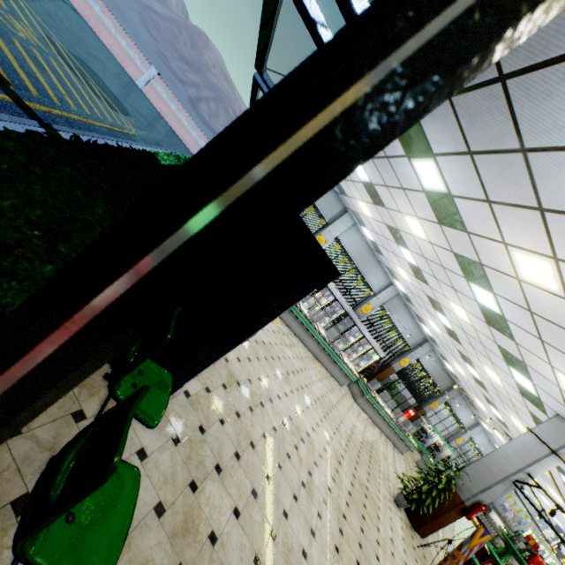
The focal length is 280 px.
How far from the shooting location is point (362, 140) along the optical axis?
0.22 meters

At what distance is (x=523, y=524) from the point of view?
23.8 meters

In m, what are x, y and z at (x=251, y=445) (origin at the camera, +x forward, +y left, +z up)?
(3.86, 0.43, -2.23)

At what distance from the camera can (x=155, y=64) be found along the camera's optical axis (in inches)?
2808

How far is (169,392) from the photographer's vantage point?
242 cm

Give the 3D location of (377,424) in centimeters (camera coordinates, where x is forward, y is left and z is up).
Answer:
(1300, -437, -652)

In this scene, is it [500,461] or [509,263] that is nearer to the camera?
[509,263]

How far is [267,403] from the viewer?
16.7 ft

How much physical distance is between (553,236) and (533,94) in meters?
1.98

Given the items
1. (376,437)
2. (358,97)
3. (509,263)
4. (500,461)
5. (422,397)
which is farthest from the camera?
(422,397)

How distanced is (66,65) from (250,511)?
37.5 ft

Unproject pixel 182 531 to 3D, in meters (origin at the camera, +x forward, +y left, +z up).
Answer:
(2.31, 0.82, -2.04)

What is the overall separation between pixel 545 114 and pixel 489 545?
11853 millimetres

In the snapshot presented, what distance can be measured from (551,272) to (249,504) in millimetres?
5396

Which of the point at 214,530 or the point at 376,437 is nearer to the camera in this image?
the point at 214,530

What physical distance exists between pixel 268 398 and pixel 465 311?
7003mm

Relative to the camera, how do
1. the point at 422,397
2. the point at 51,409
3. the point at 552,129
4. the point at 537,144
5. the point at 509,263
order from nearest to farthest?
the point at 51,409 < the point at 552,129 < the point at 537,144 < the point at 509,263 < the point at 422,397

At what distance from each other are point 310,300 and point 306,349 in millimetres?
4448

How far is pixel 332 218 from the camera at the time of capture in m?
14.3

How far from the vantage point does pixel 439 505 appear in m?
7.80

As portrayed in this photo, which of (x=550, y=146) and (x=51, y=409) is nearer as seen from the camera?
(x=51, y=409)

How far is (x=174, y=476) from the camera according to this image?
8.43ft

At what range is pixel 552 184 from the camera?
3.41m
